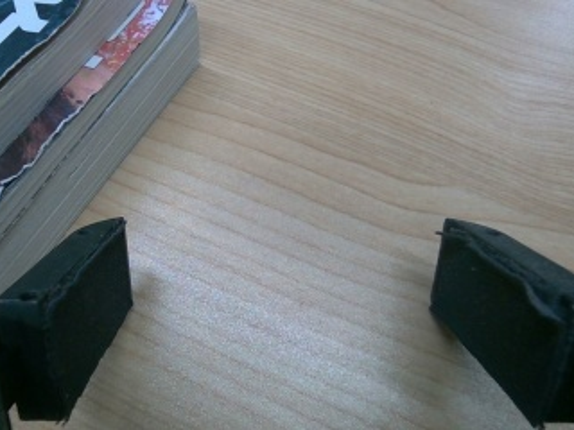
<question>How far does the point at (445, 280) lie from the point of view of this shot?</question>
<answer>That's 8.8 cm.</answer>
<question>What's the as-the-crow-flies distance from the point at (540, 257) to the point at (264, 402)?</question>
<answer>About 6.5 cm apart.</answer>
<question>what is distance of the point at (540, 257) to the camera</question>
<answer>Roughly 7.6 cm.</answer>
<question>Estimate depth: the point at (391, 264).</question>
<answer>Its depth is about 11.1 cm.</answer>
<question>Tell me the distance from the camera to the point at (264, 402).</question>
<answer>Looks like 9.1 cm.</answer>
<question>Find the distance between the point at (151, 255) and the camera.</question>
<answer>Roughly 10.6 cm from the viewpoint.</answer>
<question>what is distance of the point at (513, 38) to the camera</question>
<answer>16.2 cm or so.</answer>
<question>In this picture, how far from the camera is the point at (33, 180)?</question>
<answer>Maybe 8.7 cm.</answer>
